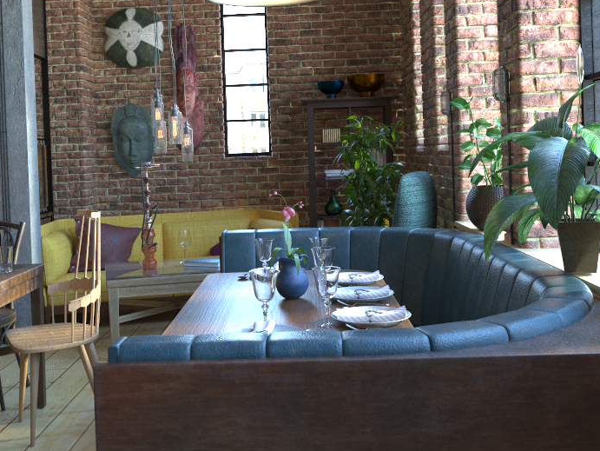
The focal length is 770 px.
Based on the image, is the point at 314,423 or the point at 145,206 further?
the point at 145,206

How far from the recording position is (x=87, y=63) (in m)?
6.35

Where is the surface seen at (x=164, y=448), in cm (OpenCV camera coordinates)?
(-30, 49, 172)

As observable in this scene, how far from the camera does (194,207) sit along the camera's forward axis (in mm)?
6672

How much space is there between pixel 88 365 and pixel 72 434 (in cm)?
36

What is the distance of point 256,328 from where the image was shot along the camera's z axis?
245 cm

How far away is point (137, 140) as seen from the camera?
6530mm

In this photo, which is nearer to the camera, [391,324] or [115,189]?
[391,324]

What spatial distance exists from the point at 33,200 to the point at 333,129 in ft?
8.04

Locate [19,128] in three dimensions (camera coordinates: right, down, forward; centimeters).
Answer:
(-191, -66, 510)

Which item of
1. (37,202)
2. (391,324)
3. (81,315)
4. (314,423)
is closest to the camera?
(314,423)

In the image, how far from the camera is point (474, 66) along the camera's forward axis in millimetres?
4254

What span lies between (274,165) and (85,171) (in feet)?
5.26

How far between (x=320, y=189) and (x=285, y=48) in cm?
127

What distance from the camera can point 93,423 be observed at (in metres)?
3.66

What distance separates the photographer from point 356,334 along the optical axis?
178 centimetres

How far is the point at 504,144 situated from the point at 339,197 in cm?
337

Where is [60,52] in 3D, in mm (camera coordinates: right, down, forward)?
(-1990, -1430, 6188)

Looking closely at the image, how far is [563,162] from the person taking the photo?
89.5 inches

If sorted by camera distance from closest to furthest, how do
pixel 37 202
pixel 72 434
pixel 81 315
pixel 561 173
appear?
pixel 561 173 → pixel 72 434 → pixel 37 202 → pixel 81 315

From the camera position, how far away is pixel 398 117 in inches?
260

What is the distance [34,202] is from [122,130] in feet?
4.77

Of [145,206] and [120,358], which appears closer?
[120,358]
